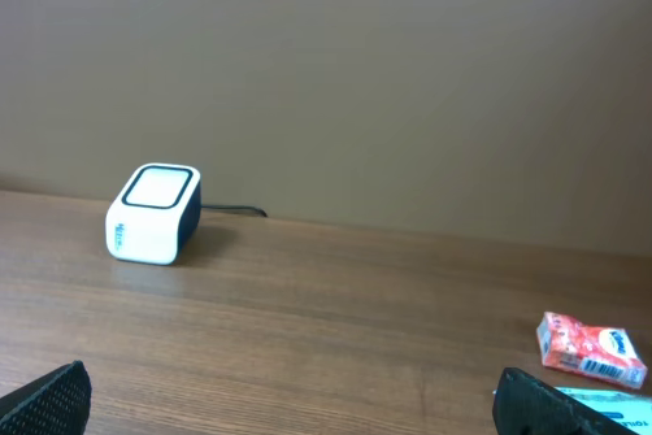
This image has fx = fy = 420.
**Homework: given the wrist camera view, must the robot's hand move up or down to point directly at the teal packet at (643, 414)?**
down

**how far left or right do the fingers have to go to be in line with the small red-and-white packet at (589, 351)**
25.7 cm to the right

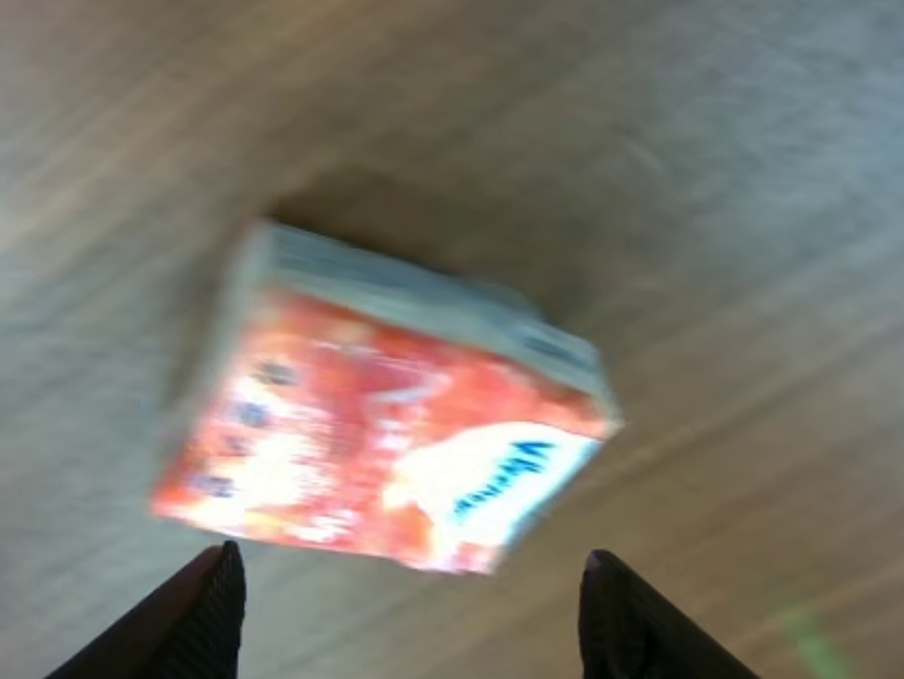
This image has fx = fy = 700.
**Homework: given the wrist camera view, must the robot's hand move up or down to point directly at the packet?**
up

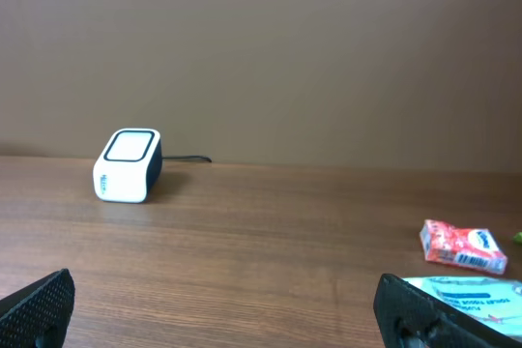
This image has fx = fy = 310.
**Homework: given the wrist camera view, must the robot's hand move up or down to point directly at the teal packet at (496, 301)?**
down

